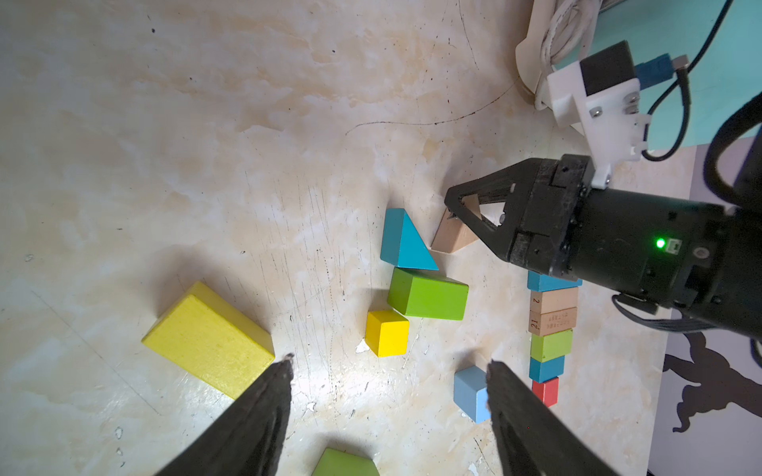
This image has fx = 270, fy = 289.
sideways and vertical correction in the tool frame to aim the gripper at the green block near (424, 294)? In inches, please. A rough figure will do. right by 1, then down by 2
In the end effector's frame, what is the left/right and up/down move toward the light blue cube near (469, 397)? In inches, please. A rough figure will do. right by 3, then down by 6
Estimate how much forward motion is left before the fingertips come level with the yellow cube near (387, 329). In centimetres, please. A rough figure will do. 8
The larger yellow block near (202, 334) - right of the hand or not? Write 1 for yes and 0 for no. 0
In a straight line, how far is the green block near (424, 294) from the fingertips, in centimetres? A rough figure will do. 12
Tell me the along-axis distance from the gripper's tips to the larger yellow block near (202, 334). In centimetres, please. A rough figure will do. 4
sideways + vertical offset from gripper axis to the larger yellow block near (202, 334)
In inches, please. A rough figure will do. left by 4, then down by 1
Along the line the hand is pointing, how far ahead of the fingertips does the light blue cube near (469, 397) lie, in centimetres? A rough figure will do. 9
